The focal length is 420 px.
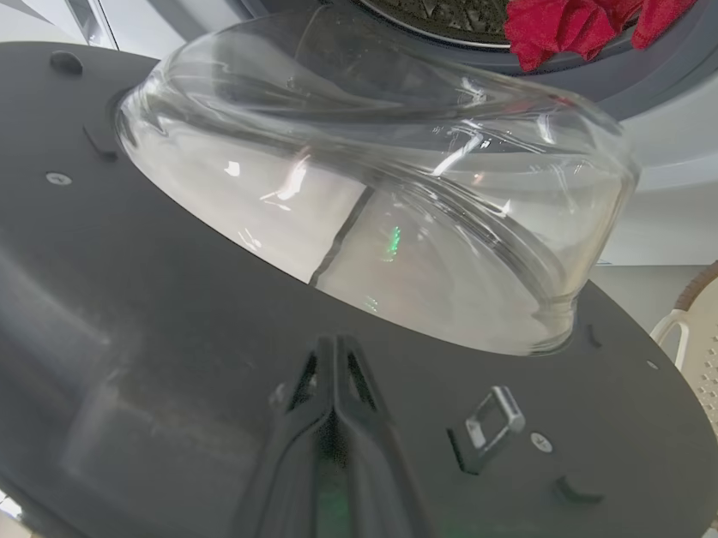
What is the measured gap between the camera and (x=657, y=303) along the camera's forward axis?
59.9cm

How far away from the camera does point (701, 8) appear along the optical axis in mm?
276

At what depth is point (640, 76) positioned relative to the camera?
0.31 m

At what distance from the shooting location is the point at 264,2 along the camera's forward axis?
30.7 centimetres

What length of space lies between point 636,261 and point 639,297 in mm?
51

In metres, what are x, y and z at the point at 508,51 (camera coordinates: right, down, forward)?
(0.129, -0.190, 0.384)

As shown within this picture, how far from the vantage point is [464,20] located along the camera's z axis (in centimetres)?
39.3

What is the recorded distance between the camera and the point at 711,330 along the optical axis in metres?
0.39

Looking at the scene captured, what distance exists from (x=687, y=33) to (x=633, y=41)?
40 millimetres

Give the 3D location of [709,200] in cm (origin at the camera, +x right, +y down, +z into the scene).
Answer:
(29.9, -5.8, 38.4)

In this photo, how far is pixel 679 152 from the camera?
0.35 metres

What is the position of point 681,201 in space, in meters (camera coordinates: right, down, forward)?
(0.289, -0.060, 0.403)

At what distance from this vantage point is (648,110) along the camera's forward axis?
320 mm

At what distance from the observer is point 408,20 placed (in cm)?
38.2
